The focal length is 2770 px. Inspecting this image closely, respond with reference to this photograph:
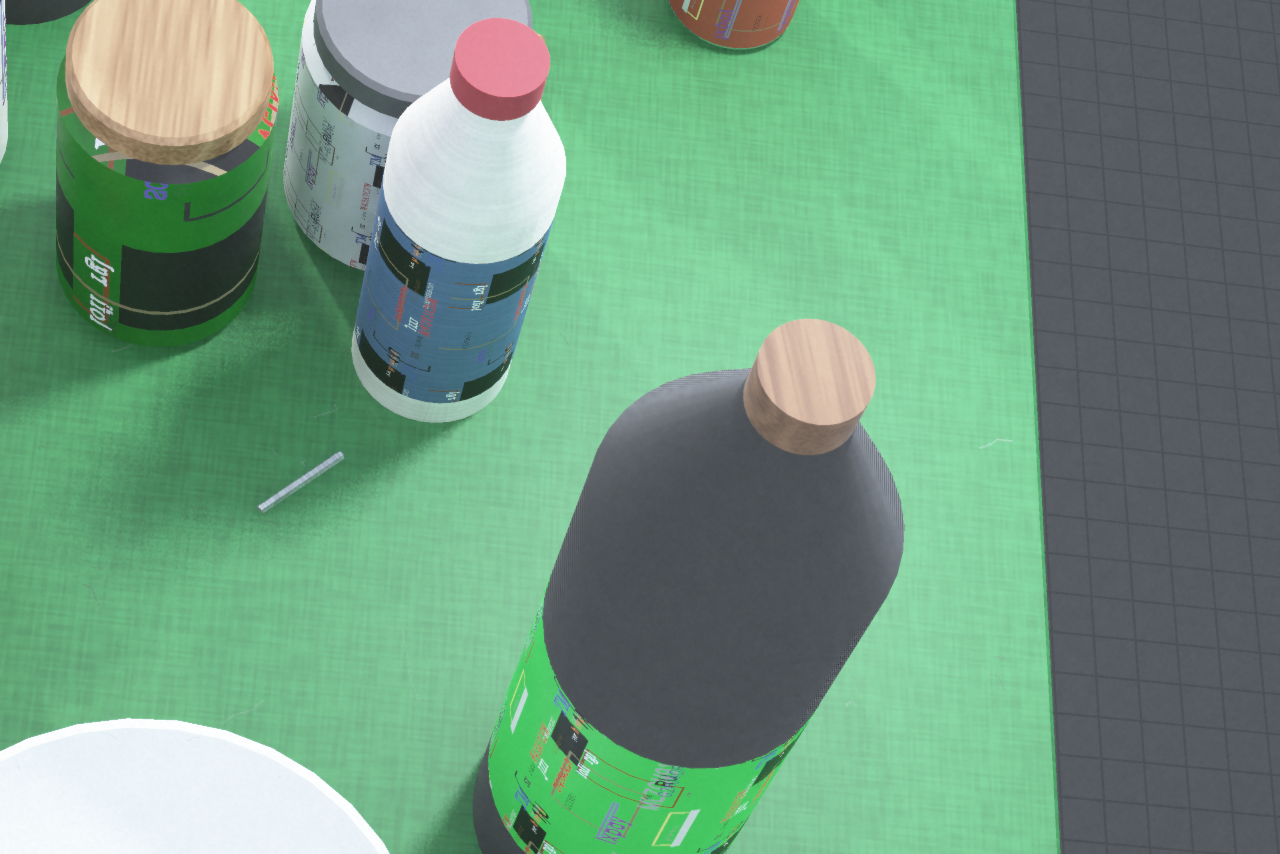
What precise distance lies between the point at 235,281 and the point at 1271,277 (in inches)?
56.60

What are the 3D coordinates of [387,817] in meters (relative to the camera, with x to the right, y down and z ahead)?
(-0.085, 0.132, 0.935)

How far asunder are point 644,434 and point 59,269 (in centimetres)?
34.1

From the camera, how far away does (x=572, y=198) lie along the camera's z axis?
1.067m

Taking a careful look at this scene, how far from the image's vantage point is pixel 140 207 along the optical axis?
916mm

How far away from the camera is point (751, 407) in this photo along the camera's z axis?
0.686 metres

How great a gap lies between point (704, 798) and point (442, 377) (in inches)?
8.80

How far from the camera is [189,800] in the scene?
2.936 feet

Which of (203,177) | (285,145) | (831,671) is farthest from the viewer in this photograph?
(285,145)

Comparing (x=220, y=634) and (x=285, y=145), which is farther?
(x=285, y=145)

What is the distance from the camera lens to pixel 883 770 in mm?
977

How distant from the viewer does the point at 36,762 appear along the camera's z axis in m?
0.873

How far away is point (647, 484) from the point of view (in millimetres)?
722

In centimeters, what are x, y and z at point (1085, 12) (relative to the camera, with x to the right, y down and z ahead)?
(37.9, -35.3, 235.4)

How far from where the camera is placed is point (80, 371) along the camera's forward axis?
992 mm

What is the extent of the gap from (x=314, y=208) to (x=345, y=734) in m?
0.197

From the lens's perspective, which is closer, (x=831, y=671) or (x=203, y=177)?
(x=831, y=671)

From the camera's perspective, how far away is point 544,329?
3.400 ft

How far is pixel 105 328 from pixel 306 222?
0.280 ft

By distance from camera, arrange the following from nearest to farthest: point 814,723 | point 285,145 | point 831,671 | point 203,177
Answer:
point 831,671, point 203,177, point 814,723, point 285,145

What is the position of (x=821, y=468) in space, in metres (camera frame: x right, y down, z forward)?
(0.046, 0.010, 0.696)

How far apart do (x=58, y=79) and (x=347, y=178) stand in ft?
0.374
